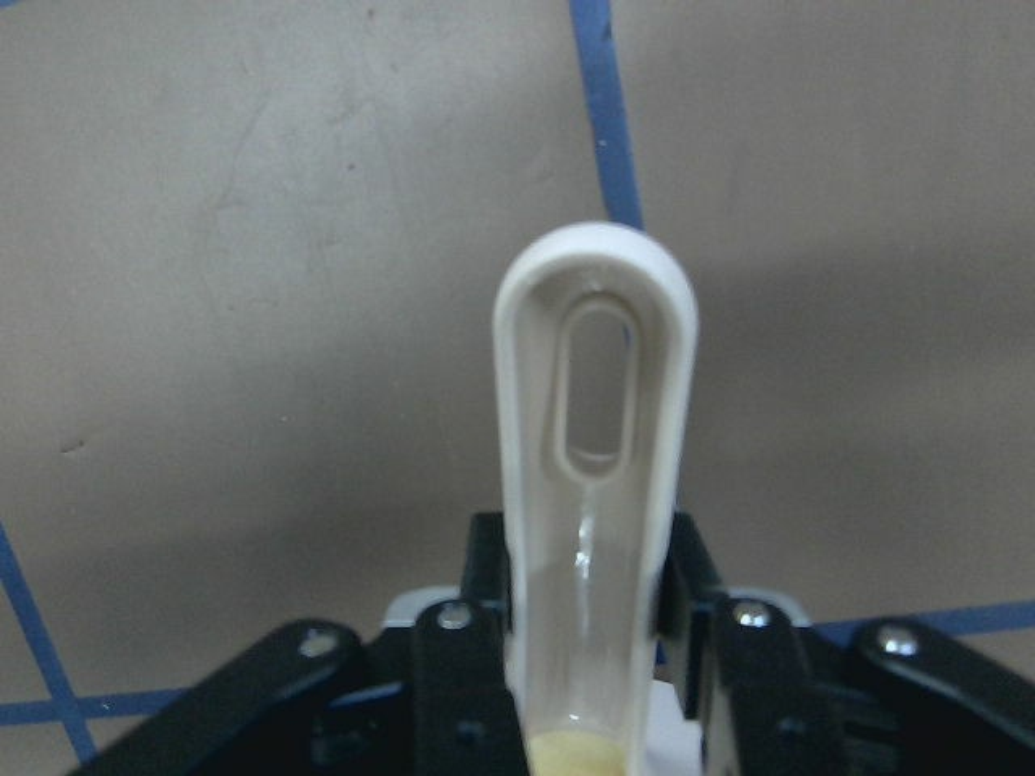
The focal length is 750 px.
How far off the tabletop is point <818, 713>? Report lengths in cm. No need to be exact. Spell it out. fifteen centimetres
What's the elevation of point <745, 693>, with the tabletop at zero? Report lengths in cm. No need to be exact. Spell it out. fourteen centimetres
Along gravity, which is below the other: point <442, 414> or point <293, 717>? point <442, 414>
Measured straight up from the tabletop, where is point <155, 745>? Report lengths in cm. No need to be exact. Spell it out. sixteen centimetres
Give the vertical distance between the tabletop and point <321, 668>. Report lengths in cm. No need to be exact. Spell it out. fourteen centimetres
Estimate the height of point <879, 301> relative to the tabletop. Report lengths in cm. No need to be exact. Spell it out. zero centimetres
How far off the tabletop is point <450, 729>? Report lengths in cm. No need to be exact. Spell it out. fifteen centimetres
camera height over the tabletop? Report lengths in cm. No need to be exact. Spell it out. twenty-two centimetres
